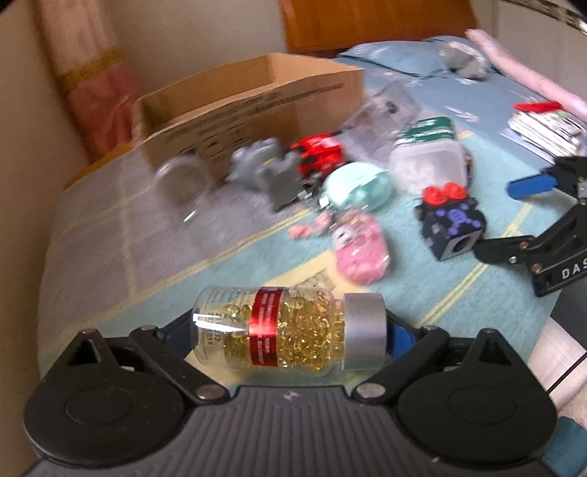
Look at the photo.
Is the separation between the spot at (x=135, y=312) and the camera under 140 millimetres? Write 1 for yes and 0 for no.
0
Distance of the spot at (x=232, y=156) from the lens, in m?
Close to 0.251 metres.
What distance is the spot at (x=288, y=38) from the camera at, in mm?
The camera is 935 millimetres from the spot at (x=288, y=38).
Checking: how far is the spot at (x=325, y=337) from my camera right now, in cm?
Around 11.6 centimetres.
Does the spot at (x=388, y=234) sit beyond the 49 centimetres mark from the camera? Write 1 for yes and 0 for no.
0
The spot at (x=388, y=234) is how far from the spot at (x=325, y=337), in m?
It's about 0.113 metres.
